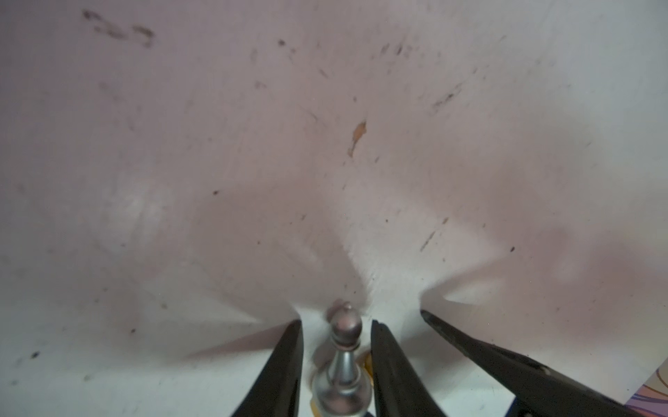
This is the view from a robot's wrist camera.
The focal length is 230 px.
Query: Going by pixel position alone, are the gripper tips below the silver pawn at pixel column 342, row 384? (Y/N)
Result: N.
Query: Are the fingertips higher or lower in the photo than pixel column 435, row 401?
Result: Higher.
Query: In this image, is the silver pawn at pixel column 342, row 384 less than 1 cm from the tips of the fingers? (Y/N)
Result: N.
